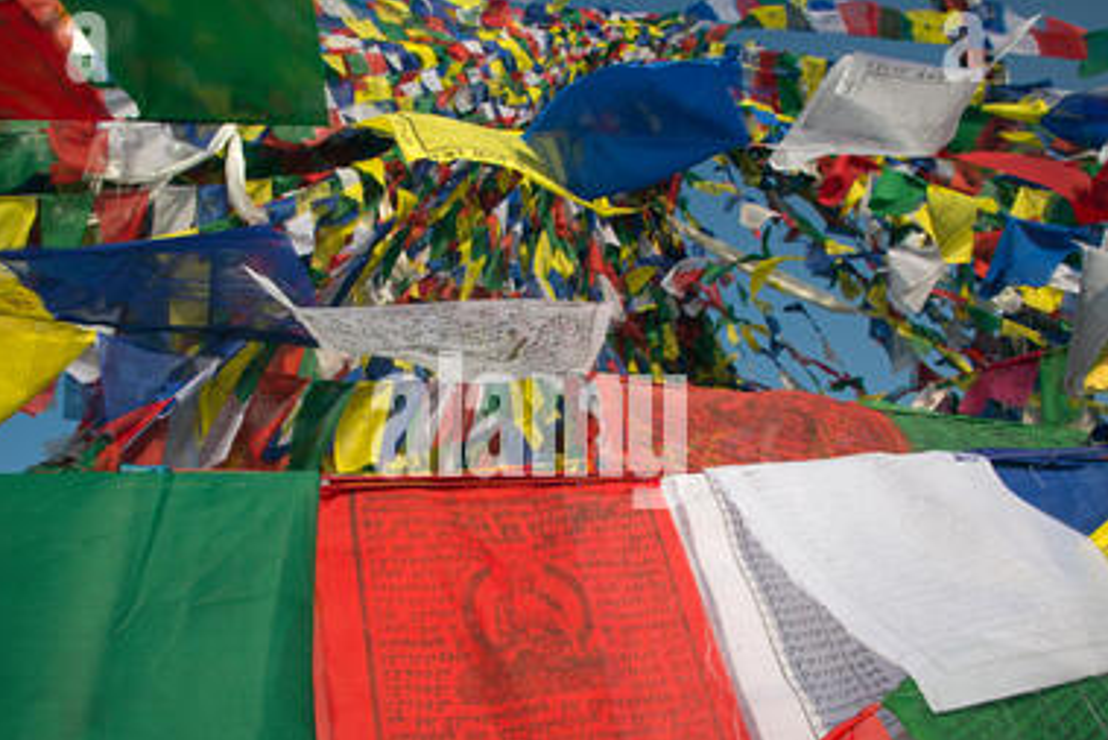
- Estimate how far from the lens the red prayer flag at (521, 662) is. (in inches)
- approximately 20.3 inches
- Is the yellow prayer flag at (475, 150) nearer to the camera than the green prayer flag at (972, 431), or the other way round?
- the yellow prayer flag
